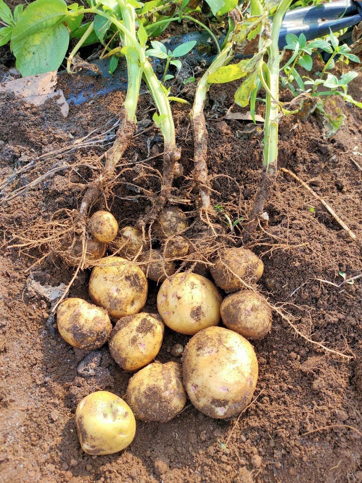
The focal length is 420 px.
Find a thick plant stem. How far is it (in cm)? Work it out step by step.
Location: (203, 130)
Edge pixels: (201, 208), (229, 42)
Apparent span = √((229 − 201)² + (208 − 42)²) = 168 px
Real span ≈ 19.7 cm
Distance from the camera = focal length × real span ÷ apparent span = 420 × 19.7 ÷ 168 = 49.2 cm
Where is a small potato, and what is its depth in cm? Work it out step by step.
Location: (219, 372)
Edge pixels: (214, 327), (225, 417)
Apparent span = √((225 − 214)² + (417 − 327)²) = 91 px
Real span ≈ 8.6 cm
Distance from the camera = focal length × real span ÷ apparent span = 420 × 8.6 ÷ 91 = 39.7 cm
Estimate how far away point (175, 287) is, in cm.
44.3
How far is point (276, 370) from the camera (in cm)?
43.1
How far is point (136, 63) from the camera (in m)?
0.487
